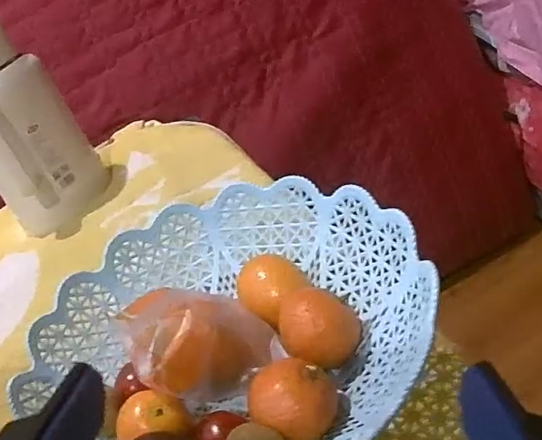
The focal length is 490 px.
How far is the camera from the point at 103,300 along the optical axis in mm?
287

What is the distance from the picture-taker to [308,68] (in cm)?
102.1

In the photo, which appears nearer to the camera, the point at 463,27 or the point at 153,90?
the point at 153,90

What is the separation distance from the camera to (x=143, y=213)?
1.465 feet

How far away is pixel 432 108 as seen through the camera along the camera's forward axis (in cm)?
109.1

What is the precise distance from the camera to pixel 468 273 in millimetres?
1200

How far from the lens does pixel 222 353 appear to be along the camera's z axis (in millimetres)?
216

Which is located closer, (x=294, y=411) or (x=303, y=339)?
(x=294, y=411)

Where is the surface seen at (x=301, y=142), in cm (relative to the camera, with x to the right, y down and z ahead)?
(6.6, -16.7, 105.0)

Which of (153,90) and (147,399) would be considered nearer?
(147,399)

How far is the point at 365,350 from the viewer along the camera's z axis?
0.230 metres

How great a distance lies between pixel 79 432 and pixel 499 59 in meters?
1.291

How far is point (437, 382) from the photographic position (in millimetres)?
210

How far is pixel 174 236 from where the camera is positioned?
310 mm

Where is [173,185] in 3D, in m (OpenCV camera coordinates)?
(-0.093, -0.033, 0.465)

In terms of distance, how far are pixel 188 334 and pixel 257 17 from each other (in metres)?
0.909

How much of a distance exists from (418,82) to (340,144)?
0.786 ft

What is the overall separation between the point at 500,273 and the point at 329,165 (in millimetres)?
525

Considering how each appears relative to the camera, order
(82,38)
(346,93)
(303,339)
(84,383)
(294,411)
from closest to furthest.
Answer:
(84,383), (294,411), (303,339), (82,38), (346,93)

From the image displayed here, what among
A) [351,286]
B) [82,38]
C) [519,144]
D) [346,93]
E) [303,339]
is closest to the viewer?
[303,339]

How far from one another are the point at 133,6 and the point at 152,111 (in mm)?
230

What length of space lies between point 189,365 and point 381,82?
38.11 inches

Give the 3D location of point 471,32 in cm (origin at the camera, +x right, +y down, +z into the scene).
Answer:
(48.4, -46.0, 107.1)
